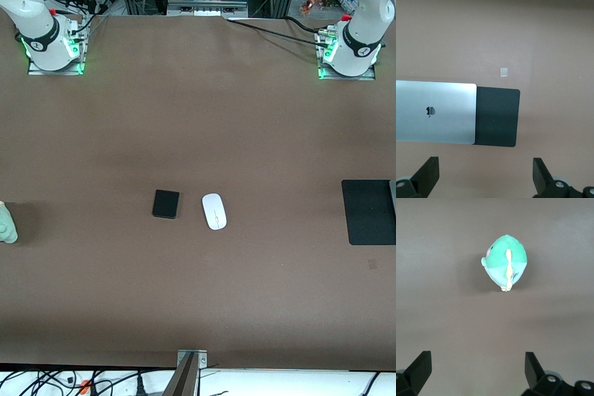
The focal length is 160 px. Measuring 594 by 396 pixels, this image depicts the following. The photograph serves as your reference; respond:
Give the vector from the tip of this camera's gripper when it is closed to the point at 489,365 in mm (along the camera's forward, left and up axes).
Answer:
(456, 6, -206)

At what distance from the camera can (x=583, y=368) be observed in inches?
24.77

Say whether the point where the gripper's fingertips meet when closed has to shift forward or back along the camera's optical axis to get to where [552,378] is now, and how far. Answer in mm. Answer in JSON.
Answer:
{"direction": "back", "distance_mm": 61}

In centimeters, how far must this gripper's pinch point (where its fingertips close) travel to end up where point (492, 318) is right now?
42.2

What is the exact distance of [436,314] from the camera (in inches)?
22.76

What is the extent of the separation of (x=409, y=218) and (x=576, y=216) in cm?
55.3

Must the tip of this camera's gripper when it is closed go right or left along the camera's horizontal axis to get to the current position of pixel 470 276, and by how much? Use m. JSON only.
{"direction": "left", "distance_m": 0.072}

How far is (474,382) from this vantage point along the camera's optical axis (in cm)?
63.1

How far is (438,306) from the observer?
1.879ft

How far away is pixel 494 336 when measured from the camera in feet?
1.961

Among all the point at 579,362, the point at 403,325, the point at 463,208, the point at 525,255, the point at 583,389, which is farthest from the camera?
the point at 579,362

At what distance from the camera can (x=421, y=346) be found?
1.966 ft

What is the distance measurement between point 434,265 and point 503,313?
0.980ft

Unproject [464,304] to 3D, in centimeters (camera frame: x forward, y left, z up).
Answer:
(57.4, 11.1, -2.8)

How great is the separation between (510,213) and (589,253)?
0.980ft

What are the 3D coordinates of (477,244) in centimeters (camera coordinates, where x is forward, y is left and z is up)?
(53.8, 5.8, 17.6)

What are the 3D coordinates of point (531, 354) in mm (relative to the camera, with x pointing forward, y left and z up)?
(139, -32, -50)

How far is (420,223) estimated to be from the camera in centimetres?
52.2

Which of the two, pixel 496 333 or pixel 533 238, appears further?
pixel 496 333

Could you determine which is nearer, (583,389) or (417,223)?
(583,389)

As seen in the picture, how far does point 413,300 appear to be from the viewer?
56.6 cm

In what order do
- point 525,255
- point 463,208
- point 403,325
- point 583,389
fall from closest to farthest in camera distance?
point 583,389
point 525,255
point 463,208
point 403,325

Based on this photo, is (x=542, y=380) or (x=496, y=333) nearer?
(x=542, y=380)

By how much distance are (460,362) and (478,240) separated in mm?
456

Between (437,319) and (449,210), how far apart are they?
0.378 m

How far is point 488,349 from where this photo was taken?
607 millimetres

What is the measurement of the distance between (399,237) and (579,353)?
0.779 meters
